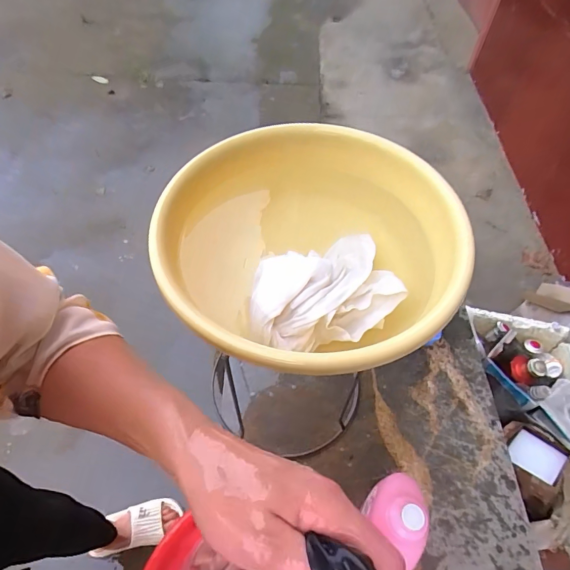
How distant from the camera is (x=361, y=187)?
607mm

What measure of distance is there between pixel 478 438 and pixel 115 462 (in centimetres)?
108.9

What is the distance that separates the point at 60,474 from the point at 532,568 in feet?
4.16

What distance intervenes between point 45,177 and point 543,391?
6.849 feet

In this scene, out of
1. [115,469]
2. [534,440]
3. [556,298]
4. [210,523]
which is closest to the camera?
[210,523]

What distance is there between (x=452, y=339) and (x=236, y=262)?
2.397 feet

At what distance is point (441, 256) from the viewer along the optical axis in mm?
529

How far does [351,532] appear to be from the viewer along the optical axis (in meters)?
0.21

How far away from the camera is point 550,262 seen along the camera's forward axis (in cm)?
176.6

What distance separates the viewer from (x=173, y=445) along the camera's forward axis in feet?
0.81

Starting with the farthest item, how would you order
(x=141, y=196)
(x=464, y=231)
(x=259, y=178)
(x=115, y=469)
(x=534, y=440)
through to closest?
(x=141, y=196) > (x=115, y=469) > (x=534, y=440) > (x=259, y=178) > (x=464, y=231)

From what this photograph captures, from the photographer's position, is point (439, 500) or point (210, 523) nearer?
point (210, 523)

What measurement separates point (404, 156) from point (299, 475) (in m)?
0.45

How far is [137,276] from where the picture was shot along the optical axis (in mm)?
1596

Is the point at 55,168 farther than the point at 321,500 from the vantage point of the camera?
Yes

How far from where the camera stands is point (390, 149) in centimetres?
54.9

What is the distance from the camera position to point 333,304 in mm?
466

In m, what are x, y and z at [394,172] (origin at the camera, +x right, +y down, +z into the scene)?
(0.158, -0.161, 0.564)

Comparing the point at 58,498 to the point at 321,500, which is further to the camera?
the point at 58,498

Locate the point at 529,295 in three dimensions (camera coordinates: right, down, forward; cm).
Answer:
(100.6, 4.3, 161.3)

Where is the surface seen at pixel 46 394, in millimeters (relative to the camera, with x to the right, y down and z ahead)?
(-187, 86, 308)

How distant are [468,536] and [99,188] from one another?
1.77m

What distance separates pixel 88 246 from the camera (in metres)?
1.62
